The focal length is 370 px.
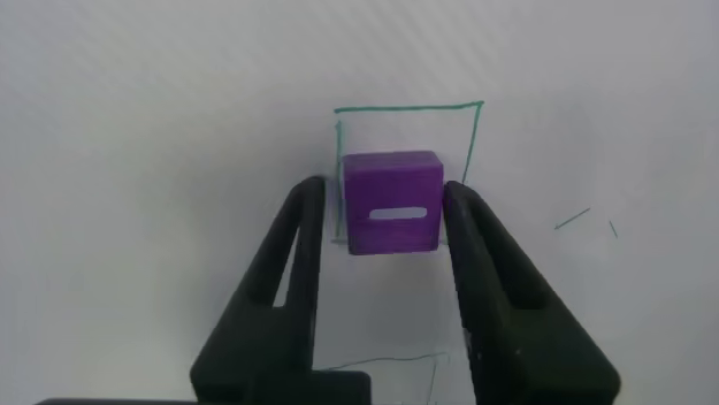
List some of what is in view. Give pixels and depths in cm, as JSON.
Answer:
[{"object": "purple cube", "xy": [390, 203], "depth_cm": 13.2}, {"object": "green square", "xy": [408, 108], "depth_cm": 11.9}]

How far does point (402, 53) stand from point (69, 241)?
13.1cm

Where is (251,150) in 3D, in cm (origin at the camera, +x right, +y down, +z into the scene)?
(-3.5, -1.7, 12.1)

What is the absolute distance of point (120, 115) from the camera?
0.372ft

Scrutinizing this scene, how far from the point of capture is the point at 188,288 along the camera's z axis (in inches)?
5.61

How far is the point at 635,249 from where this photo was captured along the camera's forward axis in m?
0.15

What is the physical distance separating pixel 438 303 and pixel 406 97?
8.5 centimetres

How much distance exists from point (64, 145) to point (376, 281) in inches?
4.56

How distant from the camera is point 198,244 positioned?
0.14 meters

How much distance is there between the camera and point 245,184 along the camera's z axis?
126 mm

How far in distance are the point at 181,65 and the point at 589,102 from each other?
0.13 meters

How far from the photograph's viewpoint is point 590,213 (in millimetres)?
141

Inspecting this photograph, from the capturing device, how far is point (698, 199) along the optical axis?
0.14 meters

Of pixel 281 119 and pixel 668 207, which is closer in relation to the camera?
pixel 281 119

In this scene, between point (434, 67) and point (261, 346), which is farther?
point (434, 67)

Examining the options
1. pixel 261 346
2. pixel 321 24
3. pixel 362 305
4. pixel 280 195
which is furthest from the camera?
pixel 362 305

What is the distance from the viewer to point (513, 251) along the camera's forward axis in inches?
4.16

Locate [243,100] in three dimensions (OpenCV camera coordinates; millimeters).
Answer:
(-36, -31, 114)
